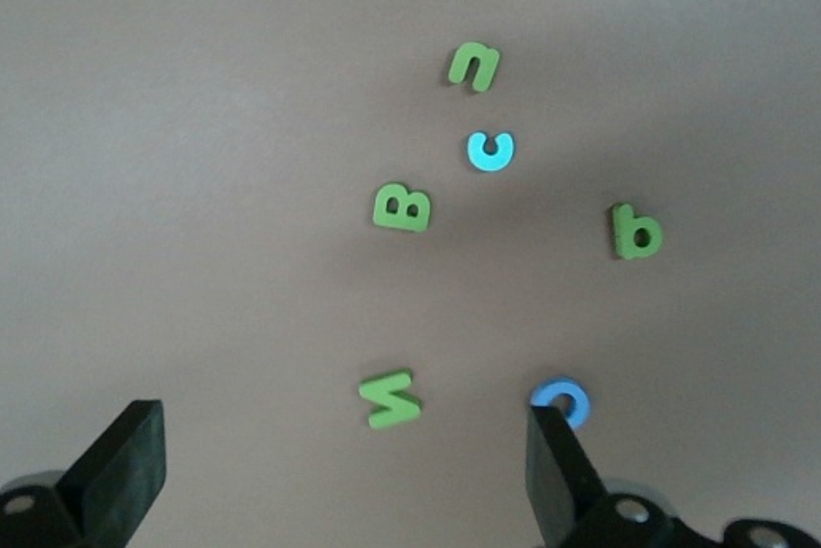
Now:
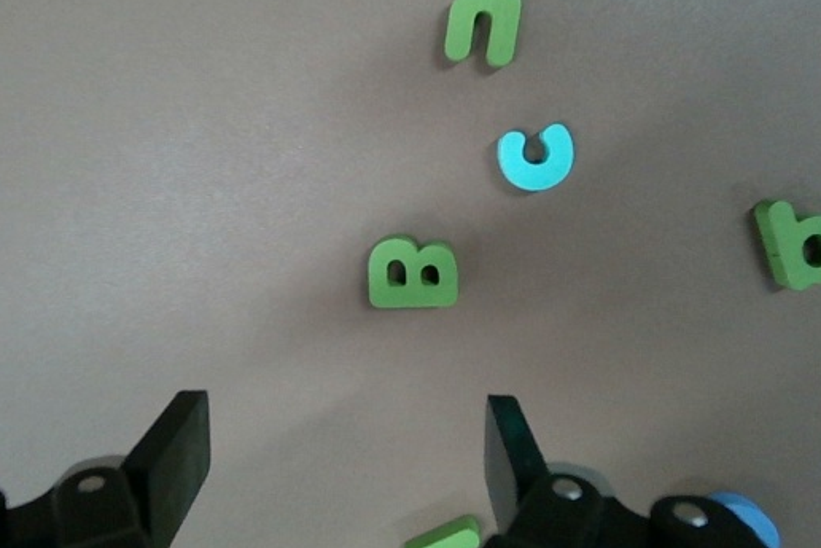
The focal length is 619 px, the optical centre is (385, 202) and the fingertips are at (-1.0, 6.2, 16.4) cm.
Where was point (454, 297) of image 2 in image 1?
[424, 226]
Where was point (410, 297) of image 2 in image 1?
[398, 221]
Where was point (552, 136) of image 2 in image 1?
[502, 140]
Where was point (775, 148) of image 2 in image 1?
[631, 173]
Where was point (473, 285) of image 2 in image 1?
[437, 222]
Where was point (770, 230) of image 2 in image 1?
[618, 221]
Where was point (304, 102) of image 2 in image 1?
[353, 89]
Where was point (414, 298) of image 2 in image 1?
[400, 223]
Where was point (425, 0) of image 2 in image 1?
[441, 42]
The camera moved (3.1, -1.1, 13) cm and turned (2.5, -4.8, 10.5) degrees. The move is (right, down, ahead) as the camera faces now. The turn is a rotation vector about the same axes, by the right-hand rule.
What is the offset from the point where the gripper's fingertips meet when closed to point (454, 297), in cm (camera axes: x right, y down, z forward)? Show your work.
Match in image 1: (424, 226)
Lens distortion: small
Corrected for the turn = (424, 226) rotated by (-2.5, 4.8, -10.5) degrees = (483, 241)
Shift in y = 241 - 297 = -56 px
Pixels from centre = 241 - 202 = 39 px
Depth = (focal length * move down - pixels from centre * move ahead) / shift = (619 * (-1.1) - 39 * 13) / (-56) = (-680.9 - 507) / (-56) = -1187.9 / (-56) = 21.2 cm
Right of the camera = (x - centre x) * depth / focal length = (454 - 385) * 21.2 / 619 = 2.4 cm
Down from the camera = (y - centre y) * depth / focal length = (297 - 202) * 21.2 / 619 = 3.3 cm
From the fingertips = (right, down, depth) - fingertips = (2.4, 3.3, 21.2) - (-1.0, 6.2, 16.4) = (3.4, -2.9, 4.8) cm
Between the fingers? no
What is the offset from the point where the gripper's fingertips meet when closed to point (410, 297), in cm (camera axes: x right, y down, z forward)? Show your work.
Match in image 1: (398, 221)
Lens distortion: small
Corrected for the turn = (398, 221) rotated by (-2.5, 4.8, -10.5) degrees = (456, 241)
Shift in y = 241 - 297 = -56 px
Pixels from centre = 241 - 202 = 39 px
Depth = (focal length * move down - pixels from centre * move ahead) / shift = (619 * (-1.1) - 39 * 13) / (-56) = (-680.9 - 507) / (-56) = -1187.9 / (-56) = 21.2 cm
Right of the camera = (x - centre x) * depth / focal length = (410 - 385) * 21.2 / 619 = 0.9 cm
Down from the camera = (y - centre y) * depth / focal length = (297 - 202) * 21.2 / 619 = 3.3 cm
From the fingertips = (right, down, depth) - fingertips = (0.9, 3.3, 21.2) - (-1.0, 6.2, 16.4) = (1.9, -2.9, 4.8) cm
Between the fingers? no
